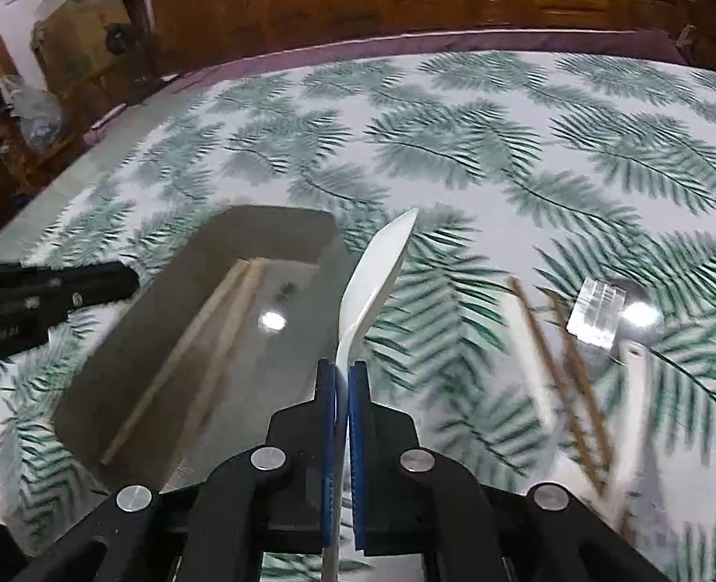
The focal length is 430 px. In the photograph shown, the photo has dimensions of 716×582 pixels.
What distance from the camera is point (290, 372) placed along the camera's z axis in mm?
225

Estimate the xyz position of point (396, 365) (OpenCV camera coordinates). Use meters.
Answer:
(0.022, 0.043, 0.244)

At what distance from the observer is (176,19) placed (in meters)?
1.523

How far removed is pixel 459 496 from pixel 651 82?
1.913 feet

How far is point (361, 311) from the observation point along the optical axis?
124 millimetres

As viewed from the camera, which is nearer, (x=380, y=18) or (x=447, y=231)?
(x=447, y=231)

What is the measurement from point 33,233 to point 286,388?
2.091 feet

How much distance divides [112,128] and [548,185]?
1.506 m

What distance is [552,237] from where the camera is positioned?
0.922 feet

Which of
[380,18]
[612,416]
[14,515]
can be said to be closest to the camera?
[612,416]

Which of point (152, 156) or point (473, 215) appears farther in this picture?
point (152, 156)

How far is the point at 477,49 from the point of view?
36.22 inches

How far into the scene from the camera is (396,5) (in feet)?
3.699

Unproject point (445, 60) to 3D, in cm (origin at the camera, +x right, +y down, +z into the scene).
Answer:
(13.8, -34.9, 57.8)

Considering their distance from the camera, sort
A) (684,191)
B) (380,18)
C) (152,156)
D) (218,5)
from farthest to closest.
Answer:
(218,5), (380,18), (152,156), (684,191)

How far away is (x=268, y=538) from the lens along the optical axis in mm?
68

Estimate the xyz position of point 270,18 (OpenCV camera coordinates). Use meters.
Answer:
(-0.322, -1.017, 1.346)

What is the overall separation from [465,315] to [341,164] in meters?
0.232

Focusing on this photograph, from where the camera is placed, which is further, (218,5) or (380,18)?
(218,5)

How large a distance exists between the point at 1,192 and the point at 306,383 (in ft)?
4.282

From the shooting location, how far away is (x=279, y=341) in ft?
0.699

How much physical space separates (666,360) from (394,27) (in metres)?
1.312

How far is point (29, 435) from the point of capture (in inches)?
10.46
